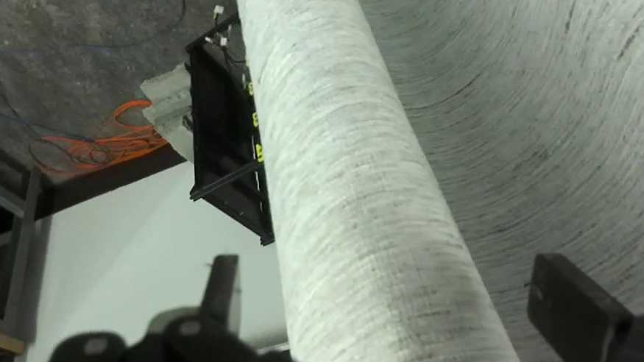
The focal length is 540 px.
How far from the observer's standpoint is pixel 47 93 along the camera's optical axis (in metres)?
1.927

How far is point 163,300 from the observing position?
1970mm

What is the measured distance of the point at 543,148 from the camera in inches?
10.86

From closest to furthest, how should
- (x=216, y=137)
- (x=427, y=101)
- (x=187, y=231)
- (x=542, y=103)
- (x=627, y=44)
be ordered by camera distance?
(x=627, y=44)
(x=542, y=103)
(x=427, y=101)
(x=216, y=137)
(x=187, y=231)

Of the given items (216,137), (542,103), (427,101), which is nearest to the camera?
(542,103)

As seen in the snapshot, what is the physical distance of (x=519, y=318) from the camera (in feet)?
0.869

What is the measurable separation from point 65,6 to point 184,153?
27.03 inches

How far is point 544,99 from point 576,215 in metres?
0.057

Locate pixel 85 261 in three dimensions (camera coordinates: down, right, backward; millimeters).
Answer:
(334, -980, -2159)

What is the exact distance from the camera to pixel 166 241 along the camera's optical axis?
209.2 centimetres

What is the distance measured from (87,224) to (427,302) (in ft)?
7.653

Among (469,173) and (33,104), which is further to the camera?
(33,104)

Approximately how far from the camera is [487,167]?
30.6 cm

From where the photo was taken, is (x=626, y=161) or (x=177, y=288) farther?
(x=177, y=288)

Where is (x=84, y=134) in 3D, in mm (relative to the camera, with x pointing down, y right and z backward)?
(-190, -962, -2124)

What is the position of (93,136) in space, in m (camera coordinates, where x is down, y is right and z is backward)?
(-0.182, -0.929, -2.140)

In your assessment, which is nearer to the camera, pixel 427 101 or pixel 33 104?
pixel 427 101

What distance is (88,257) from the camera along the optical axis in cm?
216.5

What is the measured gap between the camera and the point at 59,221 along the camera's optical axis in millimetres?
2302

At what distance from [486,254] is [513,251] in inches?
0.54

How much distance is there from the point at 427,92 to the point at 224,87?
1494 millimetres

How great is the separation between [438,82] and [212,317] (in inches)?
10.12

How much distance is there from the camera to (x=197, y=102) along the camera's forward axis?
1676 mm
